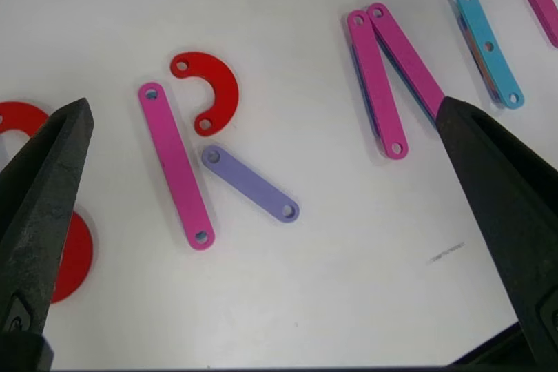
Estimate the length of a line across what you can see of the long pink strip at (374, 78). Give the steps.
Physical span ≈ 12.9 cm
Opposite edges: (355, 11), (397, 158)
Apparent span = √((397 - 355)² + (158 - 11)²) = 153 px
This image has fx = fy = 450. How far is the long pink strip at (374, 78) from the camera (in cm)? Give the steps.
Depth = focal length · physical span / apparent span = 450 · 12.9 / 153 = 37.9 cm
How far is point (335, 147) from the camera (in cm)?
36.2
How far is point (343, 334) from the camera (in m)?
0.333
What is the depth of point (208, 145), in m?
0.347
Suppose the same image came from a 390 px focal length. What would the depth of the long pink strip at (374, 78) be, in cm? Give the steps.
Depth = focal length · physical span / apparent span = 390 · 12.9 / 153 = 32.9 cm
